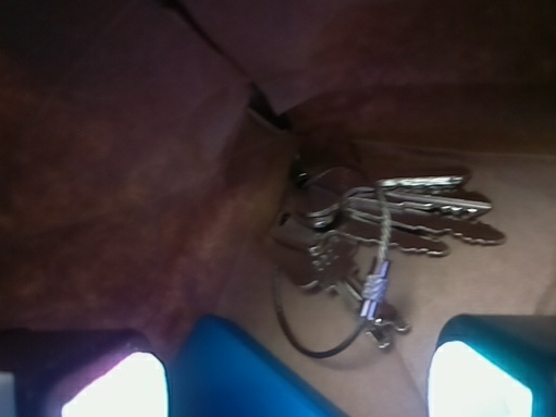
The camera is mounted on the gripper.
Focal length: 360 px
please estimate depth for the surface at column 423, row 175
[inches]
Around 3.8 inches.
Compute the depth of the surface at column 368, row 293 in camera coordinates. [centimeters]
Around 9.1 centimeters.
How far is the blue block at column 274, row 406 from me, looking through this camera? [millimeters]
Around 90 millimeters.
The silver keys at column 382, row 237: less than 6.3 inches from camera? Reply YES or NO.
YES.
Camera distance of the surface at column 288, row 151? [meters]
Around 0.120 meters.
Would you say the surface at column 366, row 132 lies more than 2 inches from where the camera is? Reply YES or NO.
YES.
